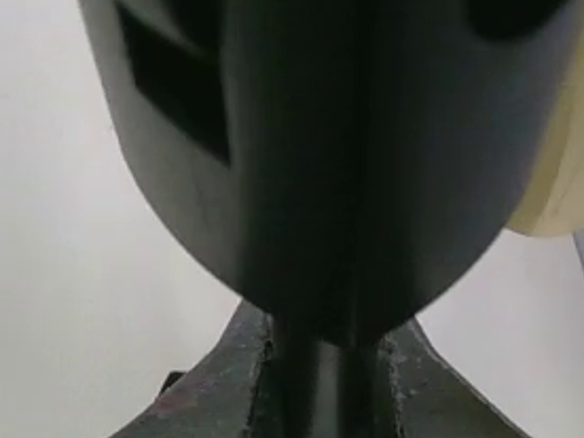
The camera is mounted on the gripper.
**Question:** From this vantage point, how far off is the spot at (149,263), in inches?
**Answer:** roughly 13.0 in

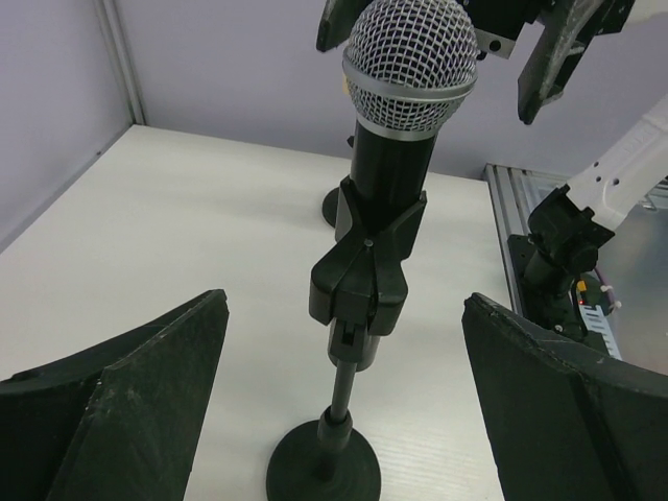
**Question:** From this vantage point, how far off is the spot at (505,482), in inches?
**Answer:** roughly 4.3 in

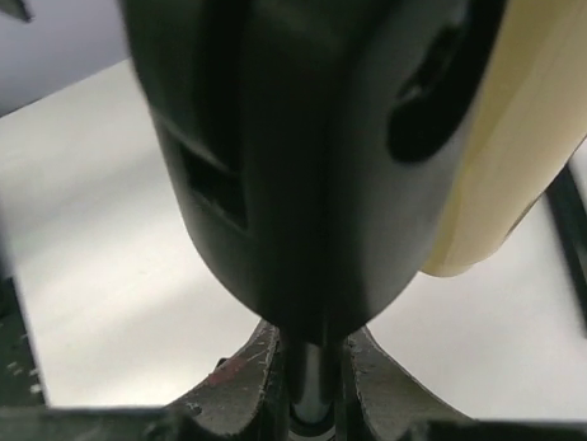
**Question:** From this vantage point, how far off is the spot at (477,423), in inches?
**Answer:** roughly 1.3 in

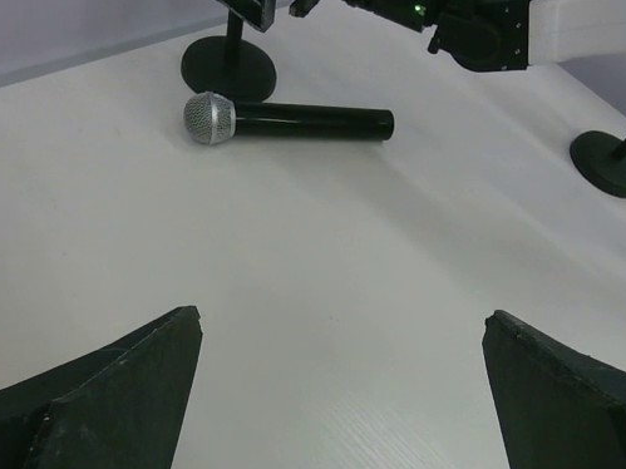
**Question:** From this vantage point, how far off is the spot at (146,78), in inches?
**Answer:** roughly 21.9 in

